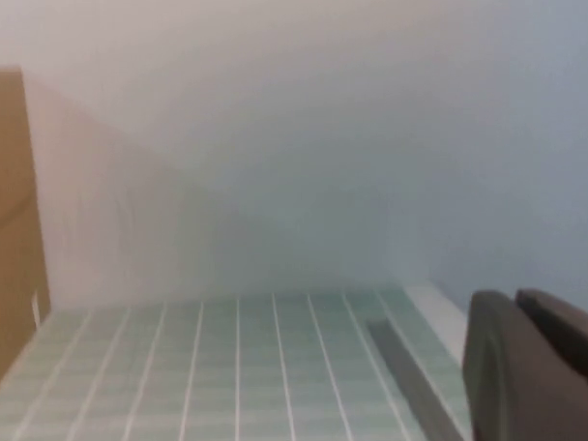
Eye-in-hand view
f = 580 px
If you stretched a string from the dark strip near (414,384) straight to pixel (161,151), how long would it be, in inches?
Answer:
15.5 in
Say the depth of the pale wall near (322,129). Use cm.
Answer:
71.5 cm
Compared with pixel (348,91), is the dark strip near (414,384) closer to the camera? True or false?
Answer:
true
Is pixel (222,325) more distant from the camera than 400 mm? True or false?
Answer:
true
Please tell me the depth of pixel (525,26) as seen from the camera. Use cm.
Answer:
69.5 cm
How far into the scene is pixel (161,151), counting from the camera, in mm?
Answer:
706 mm
